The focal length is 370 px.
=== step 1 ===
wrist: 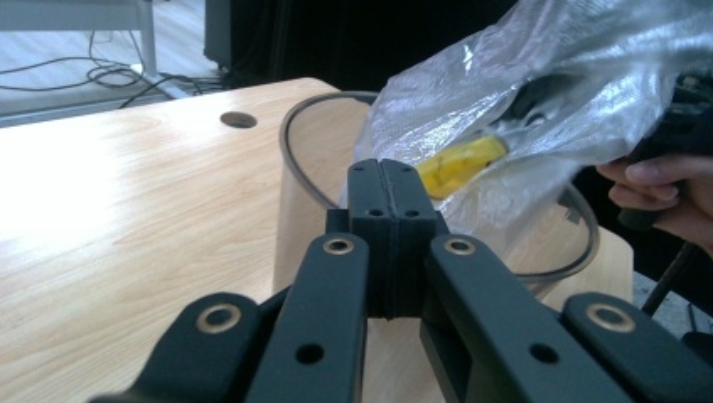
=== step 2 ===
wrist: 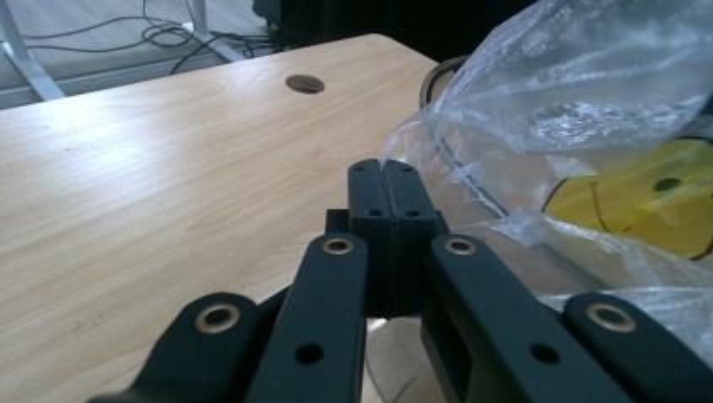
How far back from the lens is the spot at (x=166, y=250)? approx. 24.8 centimetres
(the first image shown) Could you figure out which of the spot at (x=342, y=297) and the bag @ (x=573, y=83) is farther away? the bag @ (x=573, y=83)
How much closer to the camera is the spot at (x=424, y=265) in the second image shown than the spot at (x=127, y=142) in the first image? 31.3 centimetres
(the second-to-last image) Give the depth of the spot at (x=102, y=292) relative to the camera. approx. 25.5 centimetres
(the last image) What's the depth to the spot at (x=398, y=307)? approx. 9.2 centimetres
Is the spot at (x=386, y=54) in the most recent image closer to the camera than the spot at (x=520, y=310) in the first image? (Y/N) N
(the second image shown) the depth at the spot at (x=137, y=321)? approx. 21.1 centimetres
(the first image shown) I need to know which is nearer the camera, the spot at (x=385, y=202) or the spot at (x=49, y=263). the spot at (x=385, y=202)
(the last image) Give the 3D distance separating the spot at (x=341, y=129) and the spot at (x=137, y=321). approx. 26.3 centimetres
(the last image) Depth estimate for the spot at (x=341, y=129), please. approx. 39.8 centimetres
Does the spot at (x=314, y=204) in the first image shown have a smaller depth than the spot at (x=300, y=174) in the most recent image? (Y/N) Y
